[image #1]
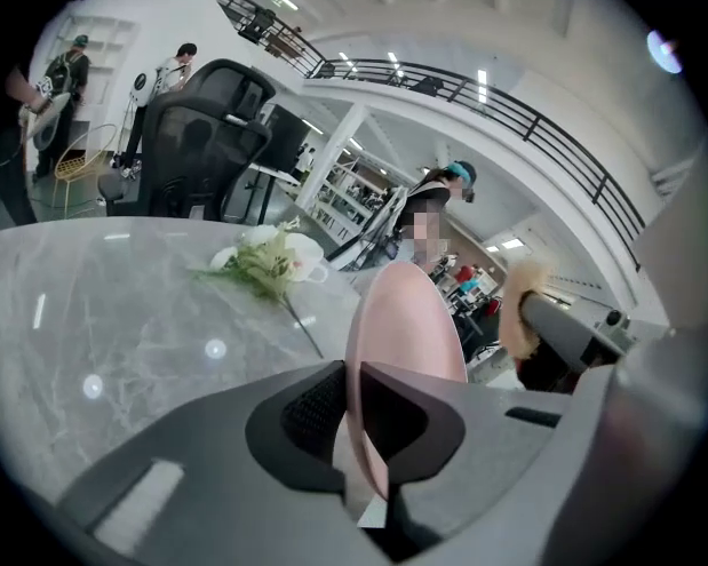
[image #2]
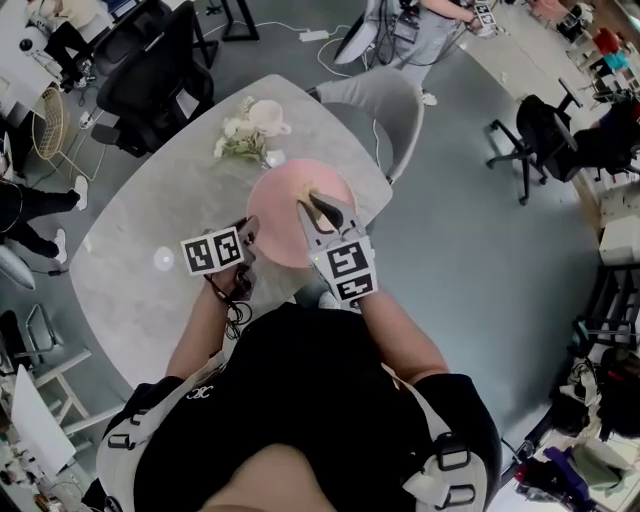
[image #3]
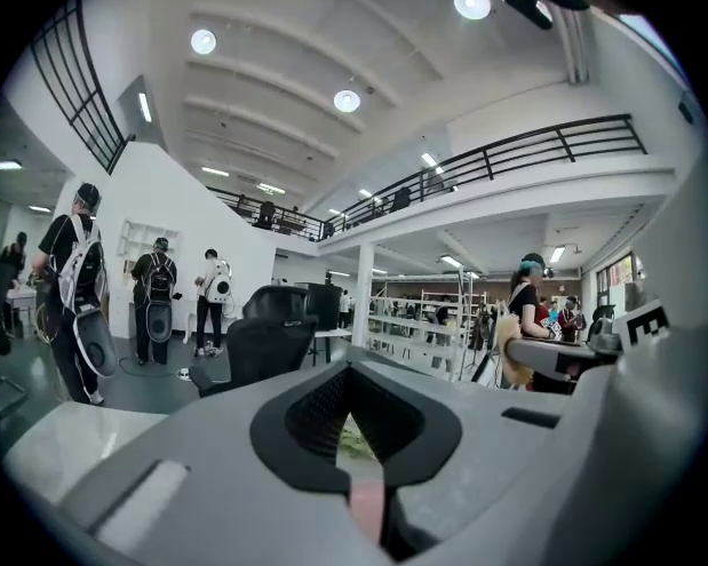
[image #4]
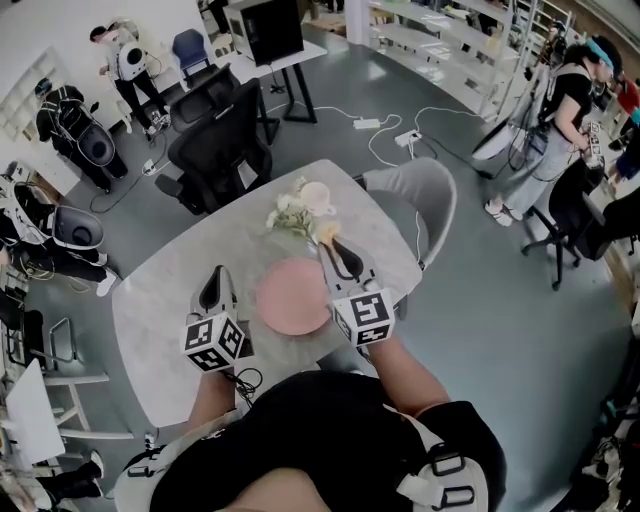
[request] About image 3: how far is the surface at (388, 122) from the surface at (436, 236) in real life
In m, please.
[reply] About 3.12 m
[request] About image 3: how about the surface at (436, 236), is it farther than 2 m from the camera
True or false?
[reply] True
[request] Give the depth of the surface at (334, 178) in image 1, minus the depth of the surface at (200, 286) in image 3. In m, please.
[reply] 1.21 m
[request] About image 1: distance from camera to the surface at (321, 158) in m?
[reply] About 2.77 m
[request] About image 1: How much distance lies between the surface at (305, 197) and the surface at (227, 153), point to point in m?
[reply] About 2.97 m
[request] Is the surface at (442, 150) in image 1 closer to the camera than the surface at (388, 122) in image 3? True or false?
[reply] True
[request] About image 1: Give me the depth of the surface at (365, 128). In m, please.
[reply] About 3.25 m
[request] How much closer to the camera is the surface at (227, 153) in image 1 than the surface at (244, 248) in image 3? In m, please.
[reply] 2.38 m
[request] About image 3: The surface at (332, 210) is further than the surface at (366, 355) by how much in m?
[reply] About 2.85 m
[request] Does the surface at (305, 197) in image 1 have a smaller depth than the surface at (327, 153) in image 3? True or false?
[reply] True
